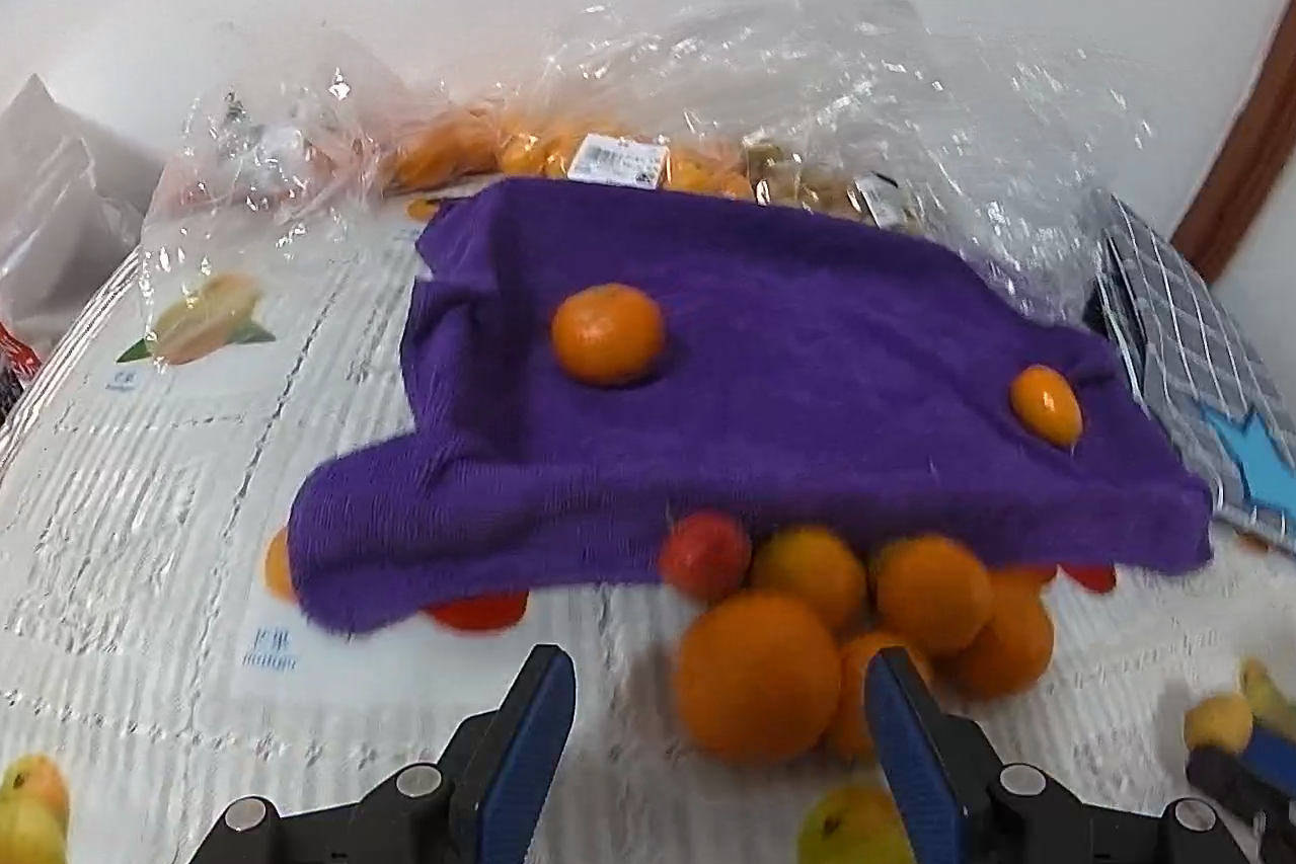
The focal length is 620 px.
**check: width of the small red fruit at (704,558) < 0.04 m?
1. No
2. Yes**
2

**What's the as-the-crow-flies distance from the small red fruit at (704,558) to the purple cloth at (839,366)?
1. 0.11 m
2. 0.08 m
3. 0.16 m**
3

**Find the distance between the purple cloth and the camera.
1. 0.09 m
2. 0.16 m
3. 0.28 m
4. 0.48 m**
3

